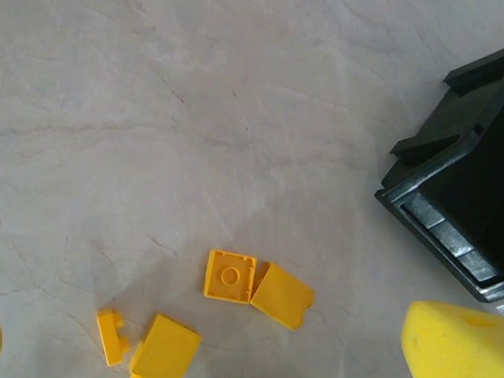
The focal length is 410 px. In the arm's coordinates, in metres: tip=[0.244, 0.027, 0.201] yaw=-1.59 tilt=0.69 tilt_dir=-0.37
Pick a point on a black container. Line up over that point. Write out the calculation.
Black container: pixel (458, 184)
Spot straight below the gripper: (122, 273)
Offset right in the picture ≈ 0.279 m
Offset up in the picture ≈ 0.067 m
Picture right, in the arm's axes = (cos(yaw), sin(yaw)) = (cos(-1.59), sin(-1.59)) = (-0.019, -1.000)
Picture up, in the arm's axes = (-sin(yaw), cos(yaw)) = (1.000, -0.019)
Move = offset right × picture right + offset up × picture up = 0.279 × (-0.019, -1.000) + 0.067 × (1.000, -0.019) = (0.062, -0.280) m
Target = tip + move = (0.244, 0.027) + (0.062, -0.280) = (0.306, -0.253) m
Length of the move = √(0.062² + (-0.280)²) = 0.287 m
Lined up before moving (within 0.02 m)? 0.287 ≥ 0.02, so no
